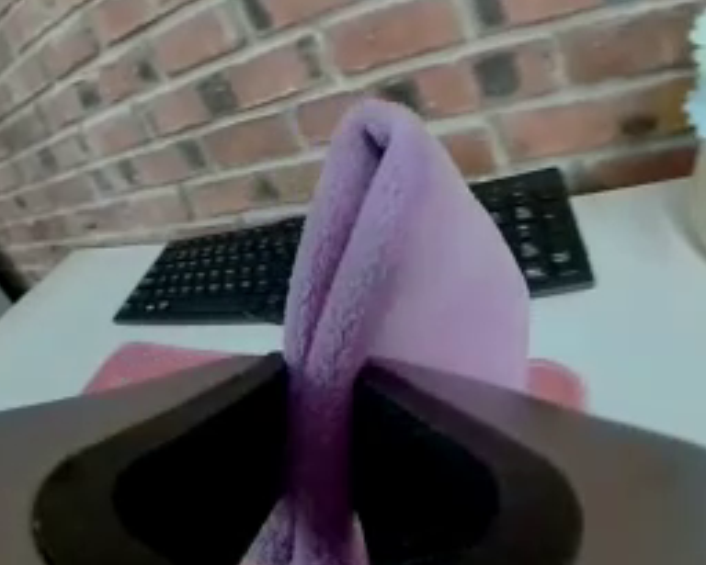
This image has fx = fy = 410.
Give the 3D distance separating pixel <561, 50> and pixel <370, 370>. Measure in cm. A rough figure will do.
30 cm
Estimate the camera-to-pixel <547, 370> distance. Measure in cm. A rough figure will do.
24 cm
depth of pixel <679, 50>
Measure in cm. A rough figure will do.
24 cm
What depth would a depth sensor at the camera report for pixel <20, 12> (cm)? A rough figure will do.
34 cm
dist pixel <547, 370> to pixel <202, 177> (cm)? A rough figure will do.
40 cm
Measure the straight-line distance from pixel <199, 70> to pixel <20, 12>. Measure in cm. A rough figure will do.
28 cm
